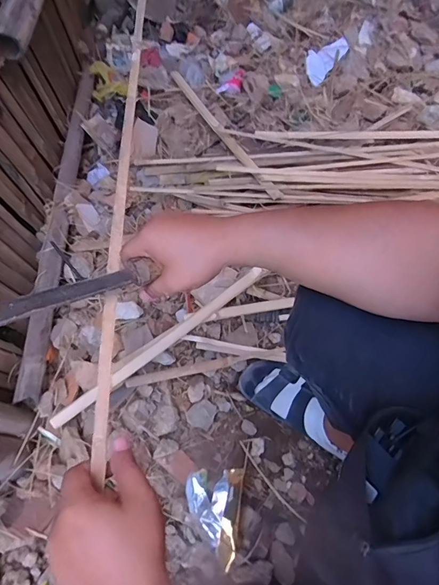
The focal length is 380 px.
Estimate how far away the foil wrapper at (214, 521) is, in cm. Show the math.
Edge pixels: (236, 468), (225, 572)
Physical size ≈ 17.9 cm
Apparent size = √((236 − 225)² + (572 − 468)²) = 105 px
Distance = focal length × physical size ÷ apparent size = 380 × 17.9 ÷ 105 = 64.8 cm
